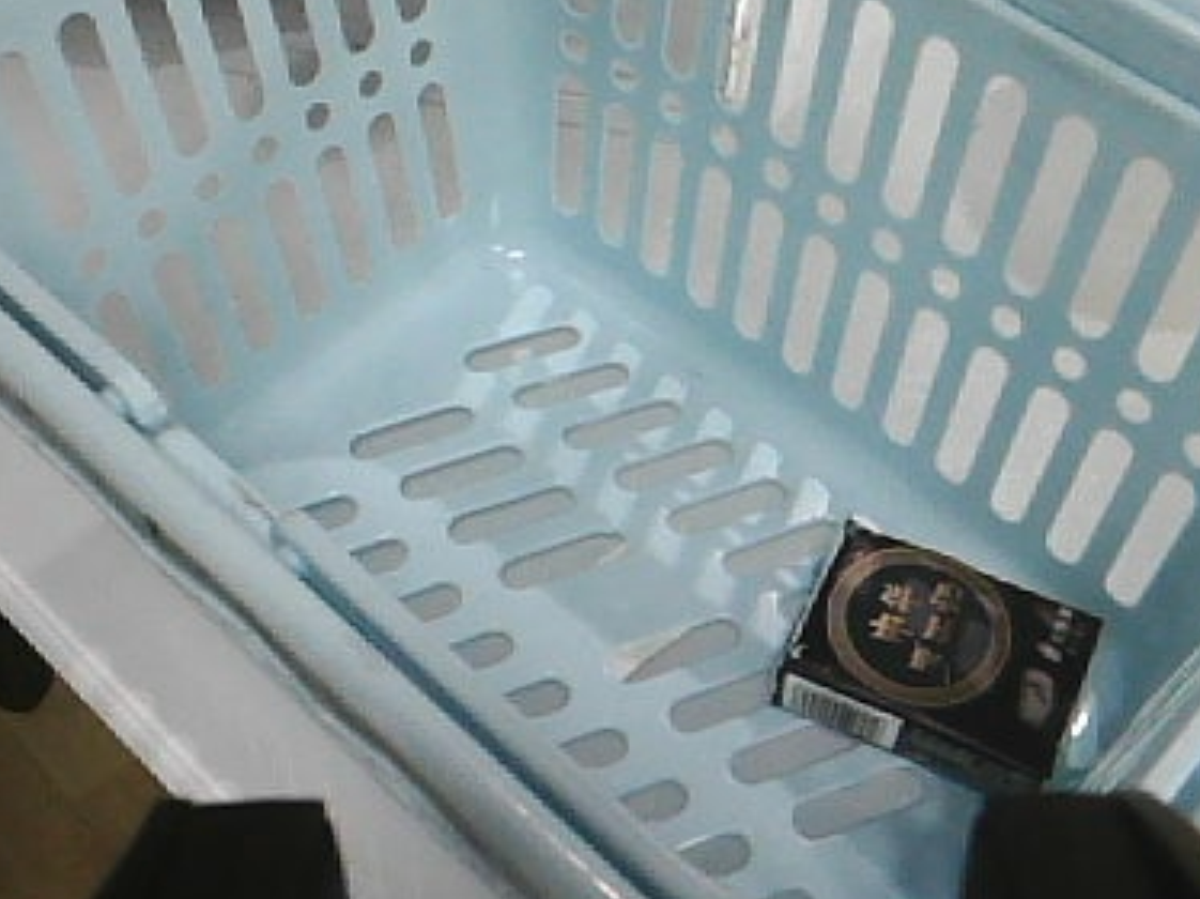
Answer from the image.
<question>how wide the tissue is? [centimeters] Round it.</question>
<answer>7</answer>
